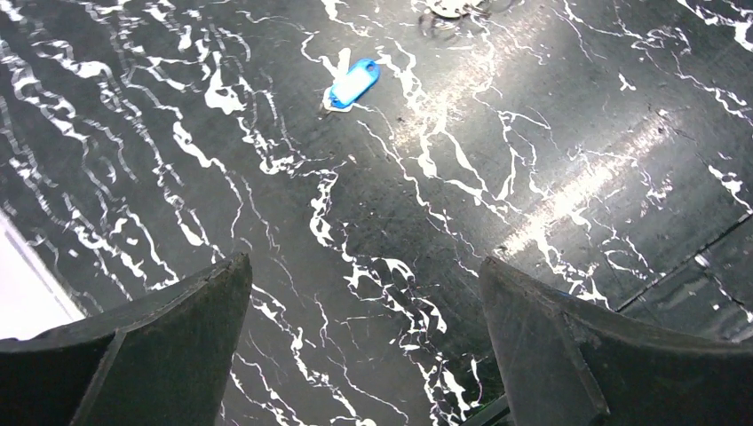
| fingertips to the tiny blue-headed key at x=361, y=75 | 8.5 inches |
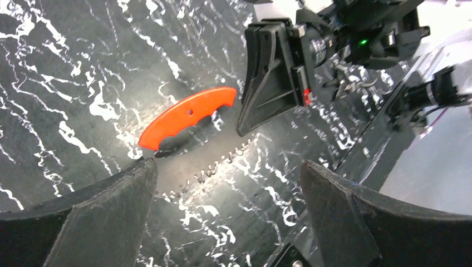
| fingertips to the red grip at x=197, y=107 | 4.6 inches |
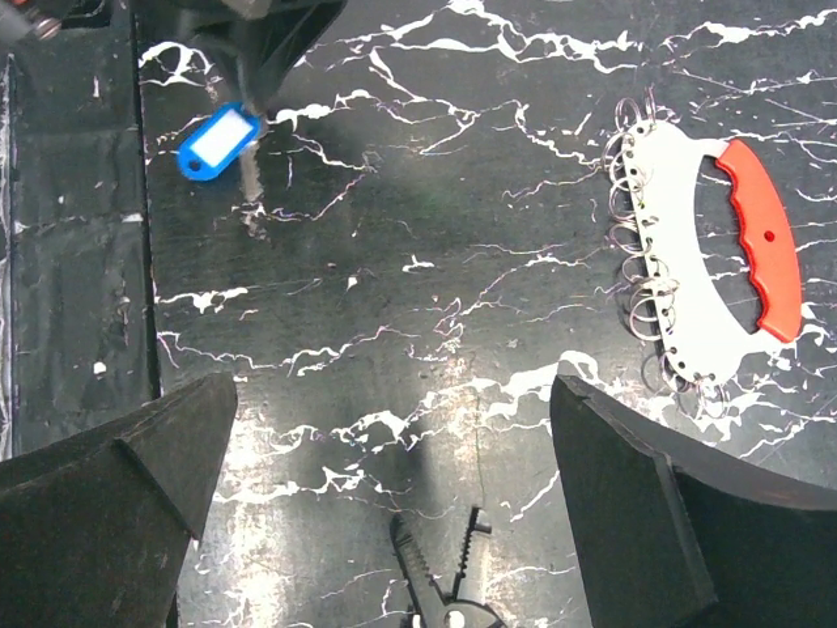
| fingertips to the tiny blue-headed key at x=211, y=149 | 7.7 inches |
